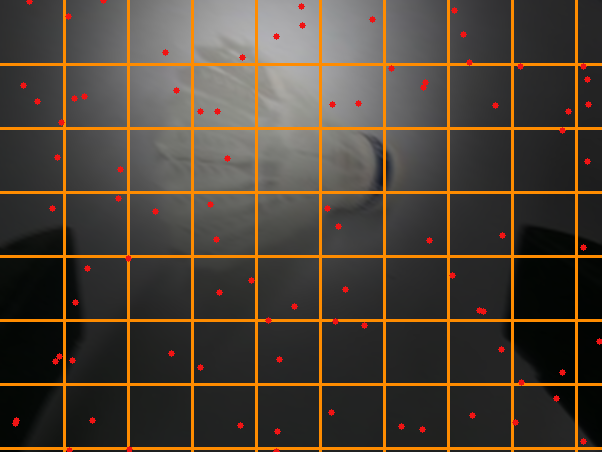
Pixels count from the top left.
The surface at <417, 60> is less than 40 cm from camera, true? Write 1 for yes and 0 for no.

1

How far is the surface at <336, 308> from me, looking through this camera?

16.8 cm, roughly.

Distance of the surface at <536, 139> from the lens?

It's 25.3 cm away.

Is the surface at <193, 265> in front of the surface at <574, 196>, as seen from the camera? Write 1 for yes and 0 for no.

1

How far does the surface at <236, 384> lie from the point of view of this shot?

Maybe 14.4 cm.

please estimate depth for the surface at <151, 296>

Somewhere near 14.5 cm.

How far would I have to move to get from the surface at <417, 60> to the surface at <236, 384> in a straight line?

Looks like 17.5 cm.

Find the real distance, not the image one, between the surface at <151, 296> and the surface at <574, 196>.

19.4 cm

